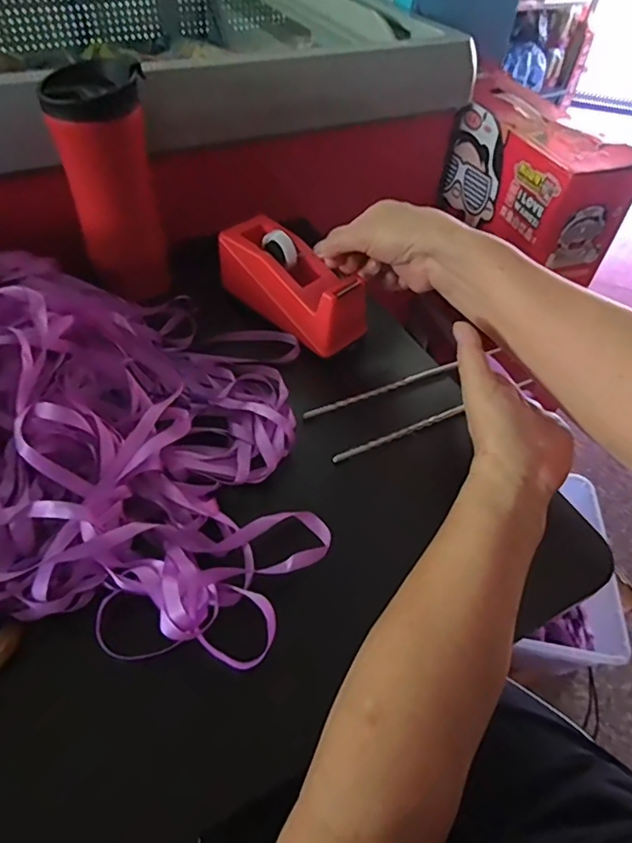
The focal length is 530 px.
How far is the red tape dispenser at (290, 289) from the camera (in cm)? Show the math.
Edges: (219, 233), (364, 333)
Actual size ≈ 16.5 cm
Apparent size = √((364 − 219)² + (333 − 233)²) = 176 px
Depth = focal length × actual size / apparent size = 530 × 16.5 / 176 = 49.7 cm
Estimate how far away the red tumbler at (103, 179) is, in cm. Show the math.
Edges: (96, 57), (130, 299)
Actual size ≈ 21.8 cm
Apparent size = √((130 − 96)² + (299 − 57)²) = 244 px
Depth = focal length × actual size / apparent size = 530 × 21.8 / 244 = 47.4 cm
